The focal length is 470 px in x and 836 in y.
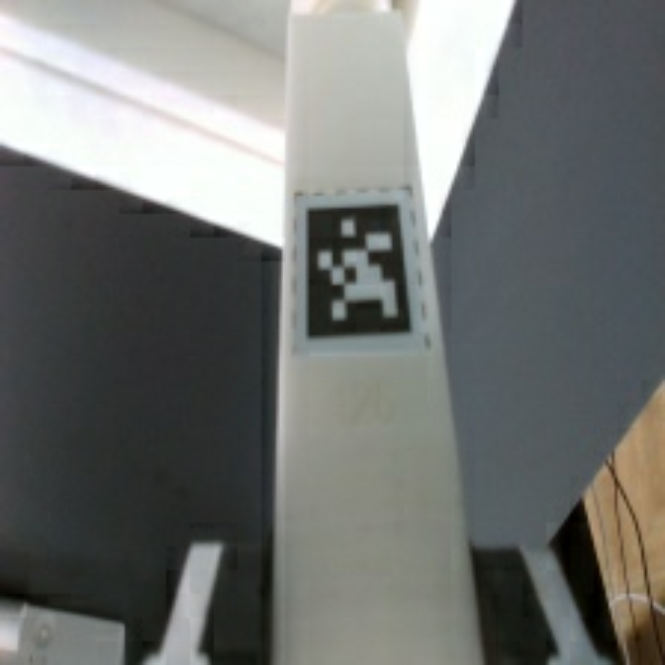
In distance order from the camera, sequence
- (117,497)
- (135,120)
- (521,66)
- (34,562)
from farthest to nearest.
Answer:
1. (34,562)
2. (117,497)
3. (521,66)
4. (135,120)

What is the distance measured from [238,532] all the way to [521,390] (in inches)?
7.29

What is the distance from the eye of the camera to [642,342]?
24.6cm

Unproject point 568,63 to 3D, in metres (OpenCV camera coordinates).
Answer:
(0.087, -0.056, 0.178)

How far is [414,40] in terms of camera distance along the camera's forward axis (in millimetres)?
141

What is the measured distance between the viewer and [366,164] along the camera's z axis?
99 mm

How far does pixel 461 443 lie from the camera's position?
27.7 cm

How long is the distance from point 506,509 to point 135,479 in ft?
0.774

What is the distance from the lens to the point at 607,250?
0.218 meters

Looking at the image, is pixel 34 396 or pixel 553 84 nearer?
pixel 553 84

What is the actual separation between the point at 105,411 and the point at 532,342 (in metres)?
0.228

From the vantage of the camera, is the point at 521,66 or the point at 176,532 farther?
the point at 176,532

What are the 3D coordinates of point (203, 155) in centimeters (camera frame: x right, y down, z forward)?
(-4.3, -3.1, 15.2)

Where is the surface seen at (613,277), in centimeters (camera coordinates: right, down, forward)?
(13.2, -1.3, 22.5)

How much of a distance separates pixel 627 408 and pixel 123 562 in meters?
0.327

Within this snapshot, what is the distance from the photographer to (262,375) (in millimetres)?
246

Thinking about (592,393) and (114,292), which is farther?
(592,393)

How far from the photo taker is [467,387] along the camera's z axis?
25.6 centimetres

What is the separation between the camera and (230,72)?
0.505ft

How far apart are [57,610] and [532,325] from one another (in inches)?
13.89

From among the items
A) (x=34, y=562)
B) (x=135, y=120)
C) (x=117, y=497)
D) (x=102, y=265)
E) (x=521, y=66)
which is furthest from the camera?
(x=34, y=562)

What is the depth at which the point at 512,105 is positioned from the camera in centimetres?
18.5

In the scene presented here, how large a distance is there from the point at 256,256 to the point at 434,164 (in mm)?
88
